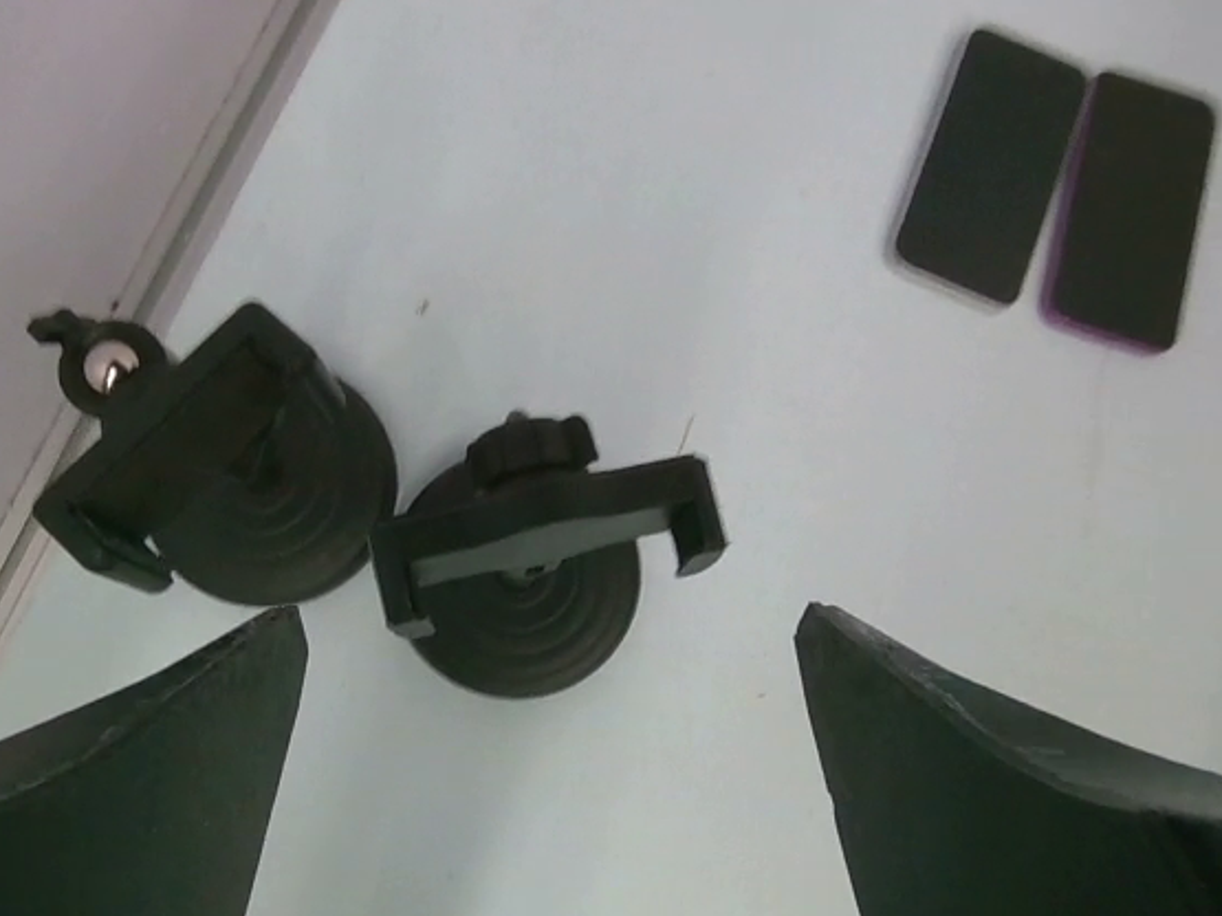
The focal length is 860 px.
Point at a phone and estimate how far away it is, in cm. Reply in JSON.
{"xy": [989, 170], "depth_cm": 43.7}
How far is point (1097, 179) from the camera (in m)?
0.44
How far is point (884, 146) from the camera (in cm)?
44.1
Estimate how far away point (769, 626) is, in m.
0.40
